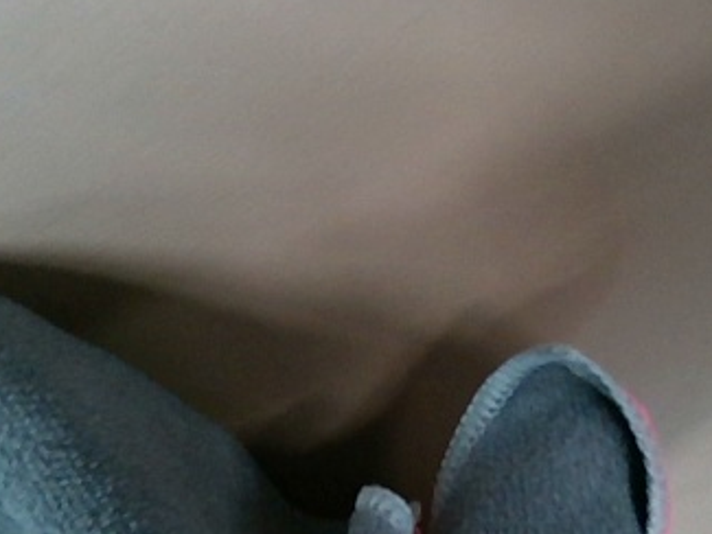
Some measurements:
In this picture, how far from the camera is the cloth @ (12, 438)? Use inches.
Its depth is about 6.6 in.
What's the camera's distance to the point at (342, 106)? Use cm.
Roughly 17.1 cm from the viewpoint.
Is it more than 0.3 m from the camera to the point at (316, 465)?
no
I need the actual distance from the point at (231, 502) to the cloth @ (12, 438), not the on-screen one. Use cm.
About 4.4 cm.
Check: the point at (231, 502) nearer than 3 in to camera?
no
